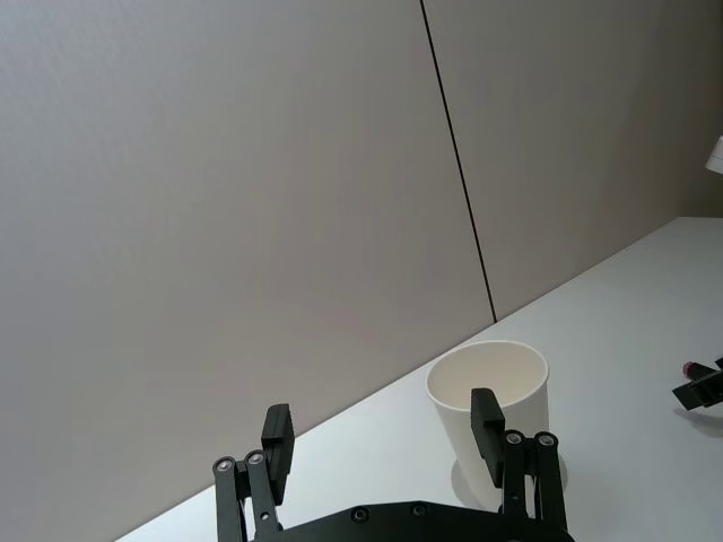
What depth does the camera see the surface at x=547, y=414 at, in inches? 12.3in
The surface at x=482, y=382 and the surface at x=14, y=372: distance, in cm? 39.7cm
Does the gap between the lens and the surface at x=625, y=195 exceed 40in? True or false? false
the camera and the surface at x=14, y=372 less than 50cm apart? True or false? true
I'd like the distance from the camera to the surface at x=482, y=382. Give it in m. 0.369m
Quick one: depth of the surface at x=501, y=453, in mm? 155mm
